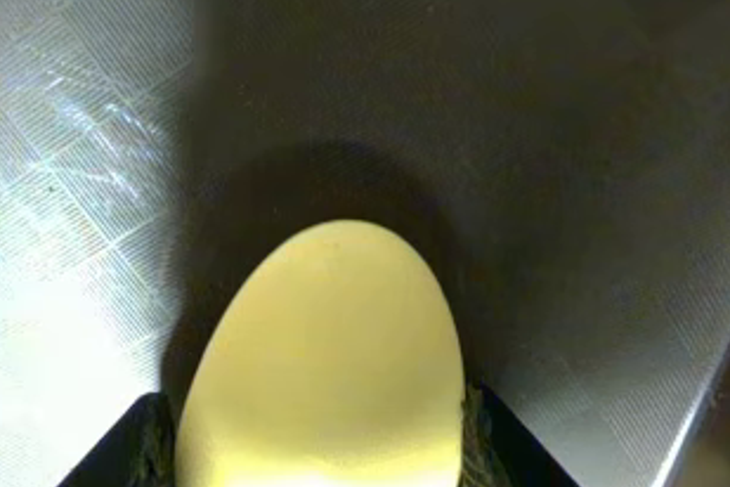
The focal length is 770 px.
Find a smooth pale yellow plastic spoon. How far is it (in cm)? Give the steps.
Position in the image: (317, 459)
Endpoints: (185, 411), (459, 411)
Span in pixels = 459 - 185 = 274 px
Physical span ≈ 3.2 cm
Depth = focal length · physical span / span in pixels = 770 · 3.2 / 274 = 9.0 cm
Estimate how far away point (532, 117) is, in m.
0.082
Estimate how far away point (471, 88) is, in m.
0.081
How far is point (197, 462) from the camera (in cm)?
9.0
